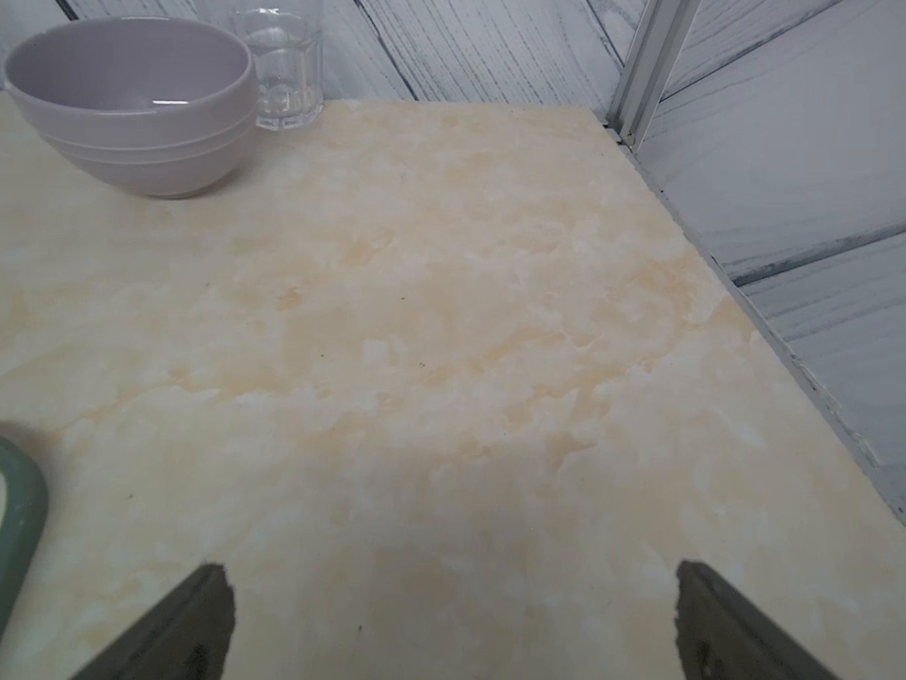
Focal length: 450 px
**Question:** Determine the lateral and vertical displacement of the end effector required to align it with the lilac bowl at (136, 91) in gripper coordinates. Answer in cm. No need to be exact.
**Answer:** 22 cm to the left, 7 cm up.

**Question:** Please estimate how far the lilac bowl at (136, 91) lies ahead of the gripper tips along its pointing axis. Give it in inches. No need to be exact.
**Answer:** 11 in.

